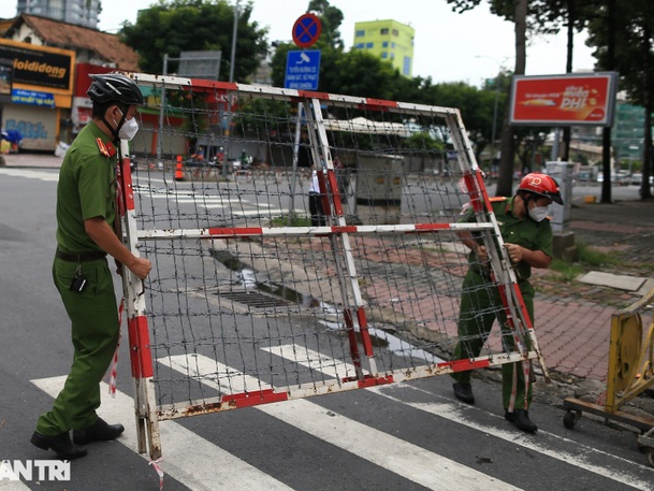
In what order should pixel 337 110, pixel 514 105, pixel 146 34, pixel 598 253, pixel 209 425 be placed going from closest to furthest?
pixel 209 425 → pixel 337 110 → pixel 598 253 → pixel 514 105 → pixel 146 34

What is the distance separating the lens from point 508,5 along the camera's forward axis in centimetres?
2151

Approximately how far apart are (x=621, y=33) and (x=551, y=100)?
1399cm

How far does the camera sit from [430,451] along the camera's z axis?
13.4ft

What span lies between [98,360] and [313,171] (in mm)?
1815

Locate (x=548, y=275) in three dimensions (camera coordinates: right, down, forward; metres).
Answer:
(3.31, 0.45, 10.05)

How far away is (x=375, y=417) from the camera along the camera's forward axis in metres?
4.58

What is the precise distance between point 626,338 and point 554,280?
551cm

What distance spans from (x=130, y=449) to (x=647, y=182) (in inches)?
1207

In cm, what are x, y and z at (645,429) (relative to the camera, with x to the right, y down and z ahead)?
(204, 118, 430)

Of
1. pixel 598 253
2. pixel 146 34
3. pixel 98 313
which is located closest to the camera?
pixel 98 313

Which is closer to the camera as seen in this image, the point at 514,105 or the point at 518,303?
the point at 518,303

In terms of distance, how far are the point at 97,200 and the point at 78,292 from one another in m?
0.53

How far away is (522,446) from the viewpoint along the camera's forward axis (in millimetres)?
4280

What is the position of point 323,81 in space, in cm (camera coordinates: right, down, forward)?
(-20, -1040, 4244)

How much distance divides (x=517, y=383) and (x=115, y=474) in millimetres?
2639

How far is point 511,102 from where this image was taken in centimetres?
1453

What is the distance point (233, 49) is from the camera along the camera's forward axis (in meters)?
28.2

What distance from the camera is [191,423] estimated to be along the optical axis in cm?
422

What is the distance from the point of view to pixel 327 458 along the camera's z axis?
3.88 meters

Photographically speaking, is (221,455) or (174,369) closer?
(221,455)

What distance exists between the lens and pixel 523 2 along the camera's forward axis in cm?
1514

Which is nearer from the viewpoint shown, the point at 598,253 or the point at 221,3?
the point at 598,253
